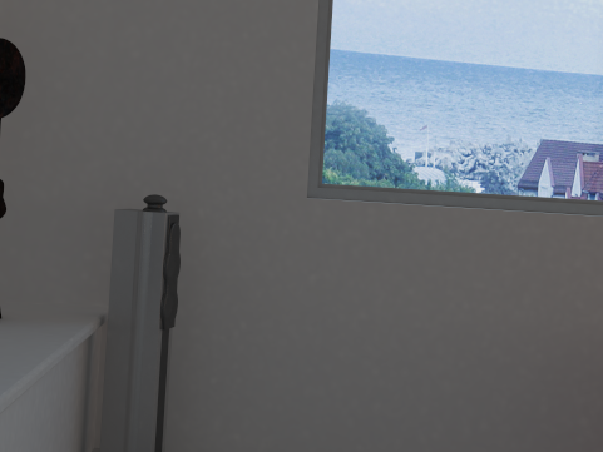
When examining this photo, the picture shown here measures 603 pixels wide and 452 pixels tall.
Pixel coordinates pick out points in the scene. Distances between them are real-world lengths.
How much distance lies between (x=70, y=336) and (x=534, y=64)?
2492 mm

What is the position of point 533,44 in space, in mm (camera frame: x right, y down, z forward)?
(1069, -842, 5187)

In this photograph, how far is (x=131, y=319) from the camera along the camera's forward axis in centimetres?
464

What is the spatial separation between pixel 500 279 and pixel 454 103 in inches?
32.9

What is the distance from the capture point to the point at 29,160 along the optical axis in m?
5.03

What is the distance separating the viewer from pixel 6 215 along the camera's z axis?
504 centimetres

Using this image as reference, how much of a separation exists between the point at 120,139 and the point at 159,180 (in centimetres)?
26

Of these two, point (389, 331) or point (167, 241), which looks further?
point (389, 331)

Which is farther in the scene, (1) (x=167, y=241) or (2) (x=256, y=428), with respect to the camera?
(2) (x=256, y=428)

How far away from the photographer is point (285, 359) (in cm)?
510

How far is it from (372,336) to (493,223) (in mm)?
743

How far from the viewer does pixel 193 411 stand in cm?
510

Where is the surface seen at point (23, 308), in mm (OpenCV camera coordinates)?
(-1209, 360, 4790)

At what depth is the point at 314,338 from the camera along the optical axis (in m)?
5.10

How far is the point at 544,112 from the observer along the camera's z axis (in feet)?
17.1

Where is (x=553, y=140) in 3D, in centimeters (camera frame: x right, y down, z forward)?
(116, -40, 521)

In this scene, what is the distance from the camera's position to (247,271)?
508 cm

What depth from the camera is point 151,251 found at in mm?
4612

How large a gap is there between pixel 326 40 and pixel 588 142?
1291 mm

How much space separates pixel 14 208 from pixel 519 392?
7.99ft

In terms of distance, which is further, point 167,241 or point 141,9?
point 141,9
